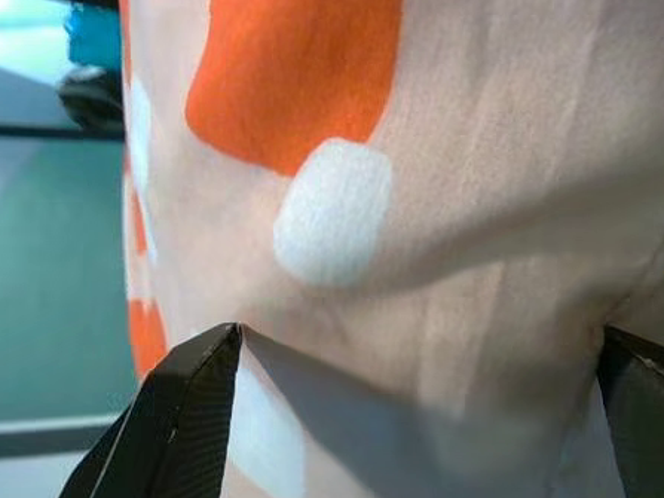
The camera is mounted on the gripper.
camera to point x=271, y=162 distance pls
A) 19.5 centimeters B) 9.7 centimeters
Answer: B) 9.7 centimeters
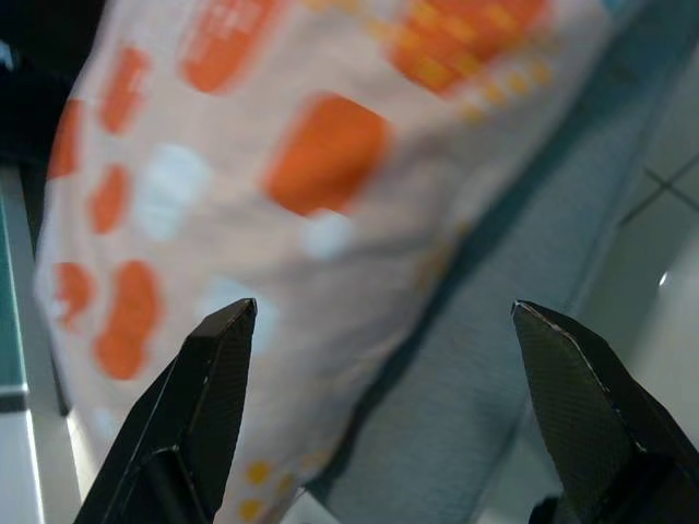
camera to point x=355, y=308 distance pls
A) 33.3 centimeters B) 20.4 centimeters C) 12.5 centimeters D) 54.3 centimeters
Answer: B) 20.4 centimeters
